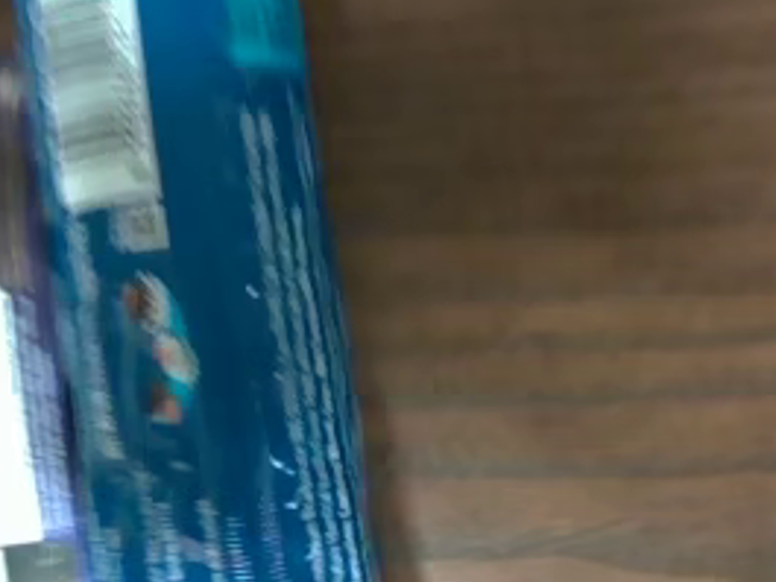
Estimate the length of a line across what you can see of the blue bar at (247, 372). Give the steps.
True span ≈ 4.1 cm
Edges: (73, 395), (349, 359)
Apparent span = √((349 − 73)² + (395 − 359)²) = 278 px
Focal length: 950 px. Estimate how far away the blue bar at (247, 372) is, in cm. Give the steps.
Depth = focal length × true span ÷ apparent span = 950 × 4.1 ÷ 278 = 14.0 cm
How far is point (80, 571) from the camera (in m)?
0.149
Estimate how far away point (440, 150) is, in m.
0.176
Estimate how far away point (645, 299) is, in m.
0.178
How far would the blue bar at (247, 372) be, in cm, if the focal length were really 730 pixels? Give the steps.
Depth = focal length × true span ÷ apparent span = 730 × 4.1 ÷ 278 = 10.8 cm
